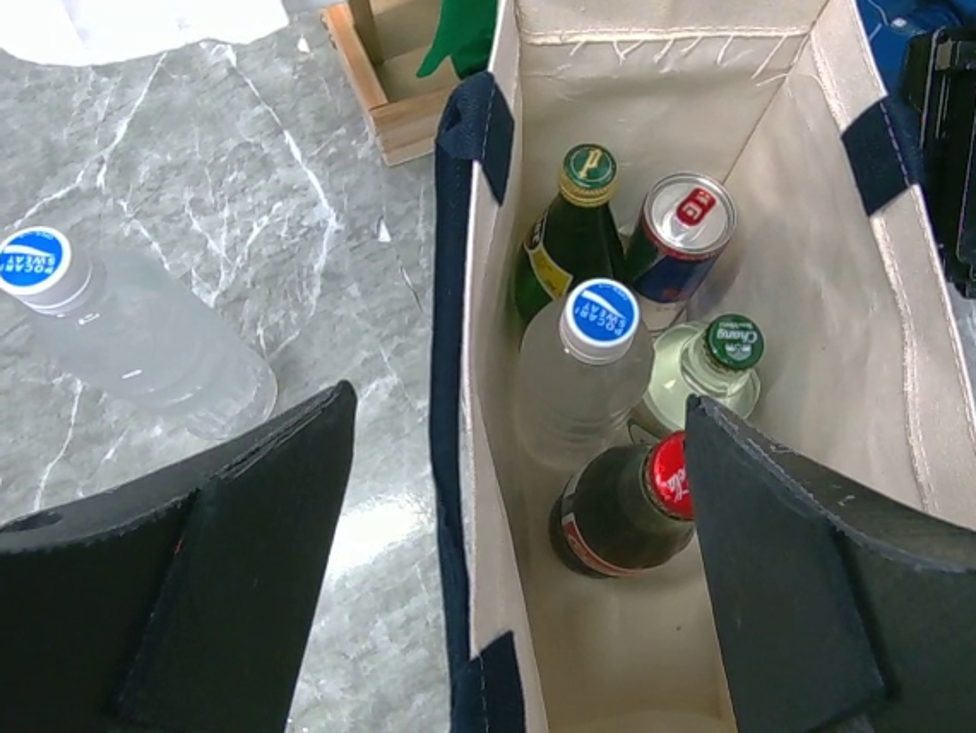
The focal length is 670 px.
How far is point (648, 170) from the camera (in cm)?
37.4
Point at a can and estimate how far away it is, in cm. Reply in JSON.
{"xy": [687, 223], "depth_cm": 37.0}
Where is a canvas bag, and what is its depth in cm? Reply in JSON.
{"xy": [732, 77], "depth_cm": 30.8}
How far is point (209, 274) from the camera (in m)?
0.48
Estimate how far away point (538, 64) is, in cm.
29.2
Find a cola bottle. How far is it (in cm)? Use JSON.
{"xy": [622, 514], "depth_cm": 25.3}
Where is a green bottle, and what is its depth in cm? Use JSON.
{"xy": [572, 245], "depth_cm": 35.6}
